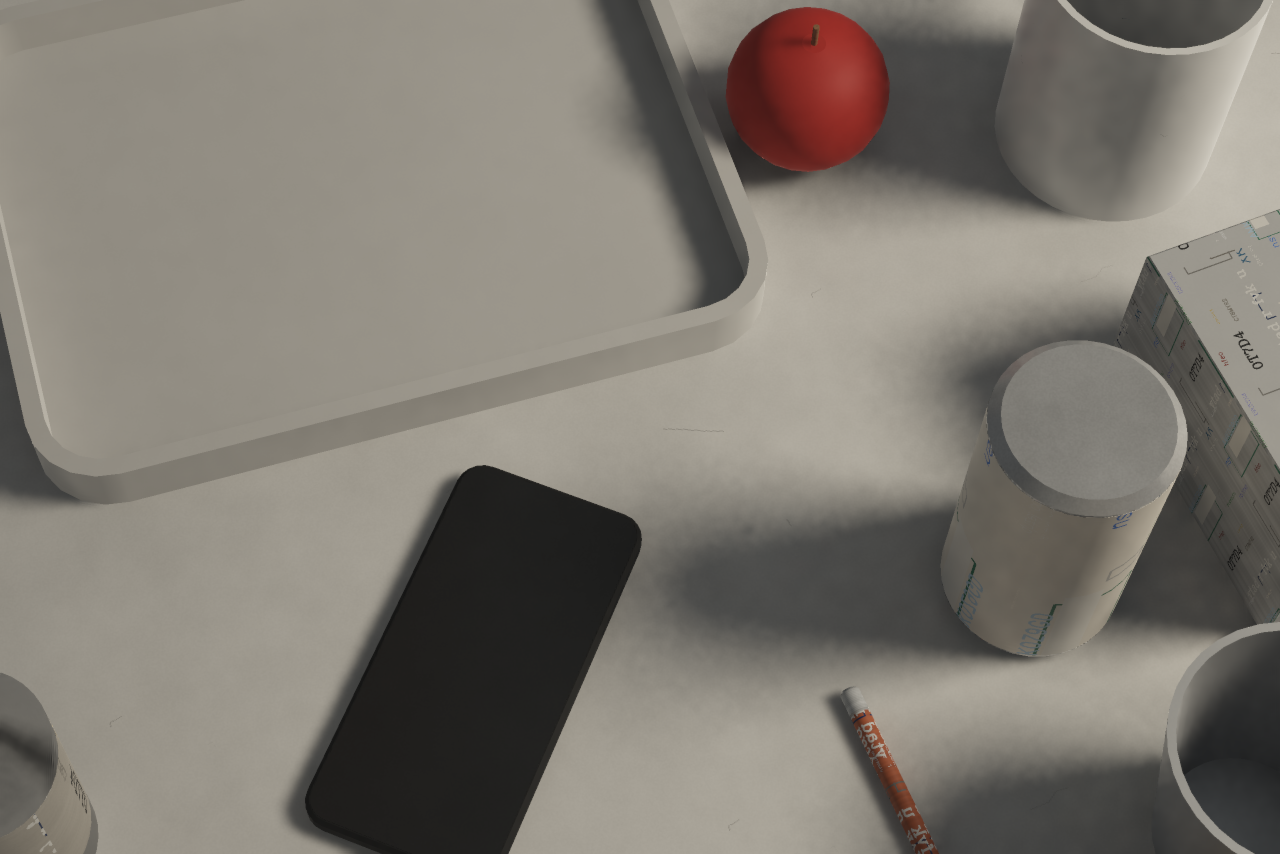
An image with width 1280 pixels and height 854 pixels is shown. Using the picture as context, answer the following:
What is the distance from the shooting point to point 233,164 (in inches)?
38.58

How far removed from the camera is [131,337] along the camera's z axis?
940 mm

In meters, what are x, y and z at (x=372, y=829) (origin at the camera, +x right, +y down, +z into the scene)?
(-0.092, 0.139, 0.843)

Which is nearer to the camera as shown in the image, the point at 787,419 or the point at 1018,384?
the point at 1018,384

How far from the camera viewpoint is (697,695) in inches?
34.59

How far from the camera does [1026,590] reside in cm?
84.0

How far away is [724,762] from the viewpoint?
34.11 inches

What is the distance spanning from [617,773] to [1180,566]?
22.5cm

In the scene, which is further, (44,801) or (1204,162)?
(1204,162)

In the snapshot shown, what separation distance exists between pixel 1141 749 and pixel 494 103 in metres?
0.37

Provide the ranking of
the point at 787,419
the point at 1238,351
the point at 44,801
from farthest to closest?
the point at 787,419 → the point at 1238,351 → the point at 44,801

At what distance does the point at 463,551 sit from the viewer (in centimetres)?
89.4

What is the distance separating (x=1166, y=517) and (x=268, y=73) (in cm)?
40.3

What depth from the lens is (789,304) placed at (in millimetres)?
959

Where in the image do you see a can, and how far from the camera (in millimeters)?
[1061,495], 784 millimeters

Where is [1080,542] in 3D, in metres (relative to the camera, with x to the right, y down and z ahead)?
(0.145, 0.038, 0.801)

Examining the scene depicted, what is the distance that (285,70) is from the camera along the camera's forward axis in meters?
1.00

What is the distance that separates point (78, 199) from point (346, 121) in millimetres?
111
